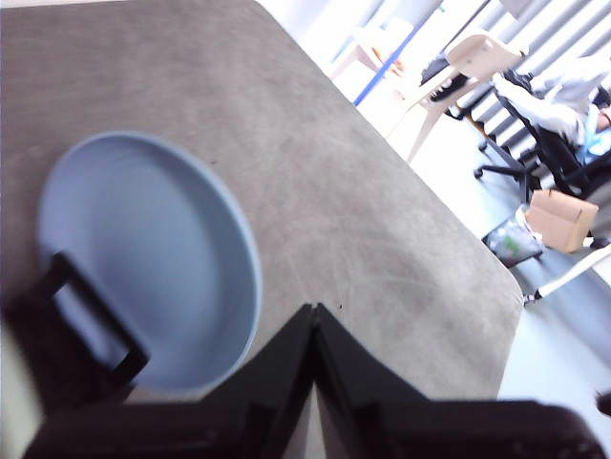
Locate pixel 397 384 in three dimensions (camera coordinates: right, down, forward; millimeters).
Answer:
(16, 30, 84)

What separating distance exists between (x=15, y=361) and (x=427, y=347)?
18.09 inches

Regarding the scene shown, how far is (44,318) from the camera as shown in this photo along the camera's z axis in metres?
0.346

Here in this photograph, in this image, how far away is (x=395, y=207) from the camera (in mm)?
719

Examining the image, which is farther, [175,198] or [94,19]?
[94,19]

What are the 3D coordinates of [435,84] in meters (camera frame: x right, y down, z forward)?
(0.452, -0.534, 1.598)

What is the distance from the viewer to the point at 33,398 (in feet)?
1.039

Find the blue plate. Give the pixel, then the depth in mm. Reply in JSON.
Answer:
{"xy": [143, 253], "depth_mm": 345}

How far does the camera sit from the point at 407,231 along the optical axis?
2.299 ft

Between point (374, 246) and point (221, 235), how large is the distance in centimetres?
35.7

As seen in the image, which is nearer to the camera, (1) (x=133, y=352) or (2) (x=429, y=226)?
(1) (x=133, y=352)

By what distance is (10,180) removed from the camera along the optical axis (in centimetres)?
41.0

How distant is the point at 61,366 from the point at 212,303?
0.126m

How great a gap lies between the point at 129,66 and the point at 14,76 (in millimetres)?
138

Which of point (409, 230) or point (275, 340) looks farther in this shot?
point (409, 230)

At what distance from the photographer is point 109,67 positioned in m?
0.550

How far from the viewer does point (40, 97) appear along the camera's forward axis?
47.5 cm

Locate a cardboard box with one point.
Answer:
(561,218)

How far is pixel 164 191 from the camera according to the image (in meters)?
0.326
